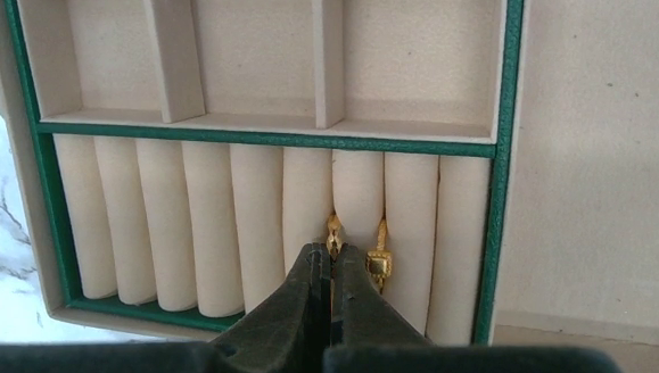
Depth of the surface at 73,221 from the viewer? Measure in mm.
about 175 mm
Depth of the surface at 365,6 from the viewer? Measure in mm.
about 139 mm
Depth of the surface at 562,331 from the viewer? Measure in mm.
about 152 mm
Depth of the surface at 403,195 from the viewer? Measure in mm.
about 138 mm
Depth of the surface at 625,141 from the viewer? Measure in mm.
about 131 mm
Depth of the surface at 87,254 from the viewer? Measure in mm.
about 177 mm
